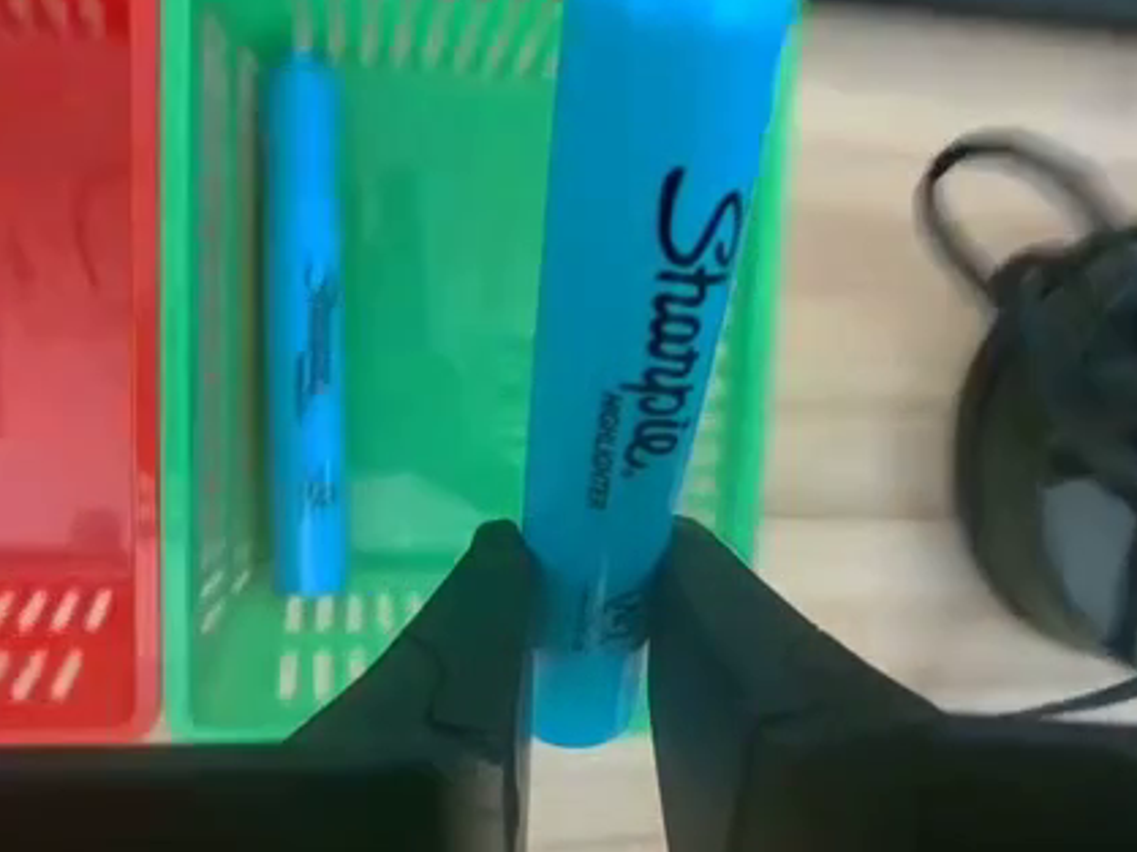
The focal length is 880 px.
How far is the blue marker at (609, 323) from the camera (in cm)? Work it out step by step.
Real size ≈ 1.6 cm
Opposite edges: (540, 316), (721, 336)
Size in the image = √((721 - 540)² + (336 - 316)²) = 182 px
Depth = focal length × real size / size in the image = 880 × 1.6 / 182 = 7.7 cm
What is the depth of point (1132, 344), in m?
0.22
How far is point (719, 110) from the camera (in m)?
0.07
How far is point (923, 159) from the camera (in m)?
0.23
